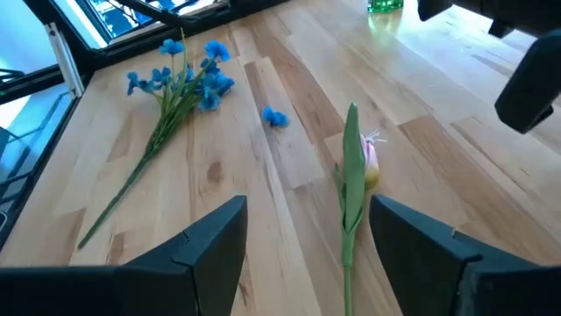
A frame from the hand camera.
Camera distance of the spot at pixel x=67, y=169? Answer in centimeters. 38.8 cm
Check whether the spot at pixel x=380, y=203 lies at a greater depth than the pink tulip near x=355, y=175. No
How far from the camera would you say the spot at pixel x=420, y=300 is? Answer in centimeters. 7.4 cm
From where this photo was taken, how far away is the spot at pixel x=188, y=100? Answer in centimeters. 40.6 cm
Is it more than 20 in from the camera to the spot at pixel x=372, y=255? No
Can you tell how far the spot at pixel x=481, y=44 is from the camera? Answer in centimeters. 35.8 cm
